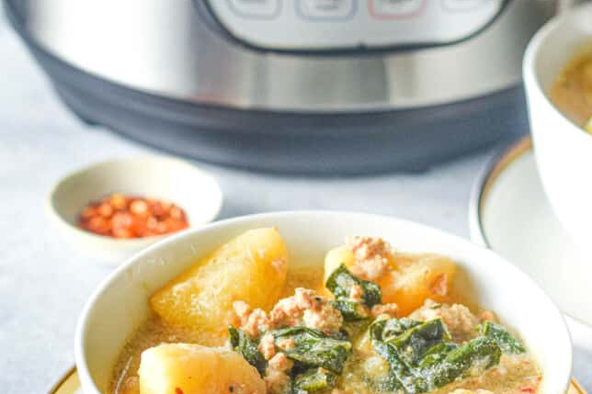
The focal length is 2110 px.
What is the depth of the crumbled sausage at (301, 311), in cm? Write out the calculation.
Edge pixels: (268, 312), (342, 320)
Real size: about 2.7 cm
Apparent size = sqrt((342 - 268)^2 + (320 - 312)^2) = 74 px
Depth = focal length * real size / apparent size = 2110 * 2.7 / 74 = 77.0 cm
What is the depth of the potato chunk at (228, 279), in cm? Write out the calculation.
Edge pixels: (167, 334), (286, 248)
Real size: about 5.5 cm
Apparent size = sqrt((286 - 167)^2 + (334 - 248)^2) = 147 px
Depth = focal length * real size / apparent size = 2110 * 5.5 / 147 = 78.9 cm
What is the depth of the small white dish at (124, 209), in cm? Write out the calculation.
Edge pixels: (67, 239), (212, 177)
Real size: about 7.4 cm
Apparent size = sqrt((212 - 67)^2 + (239 - 177)^2) = 158 px
Depth = focal length * real size / apparent size = 2110 * 7.4 / 158 = 98.8 cm
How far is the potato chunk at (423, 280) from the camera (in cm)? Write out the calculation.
Edge pixels: (381, 284), (453, 284)
Real size: about 2.7 cm
Apparent size = 453 - 381 = 72 px
Depth = focal length * real size / apparent size = 2110 * 2.7 / 72 = 79.1 cm
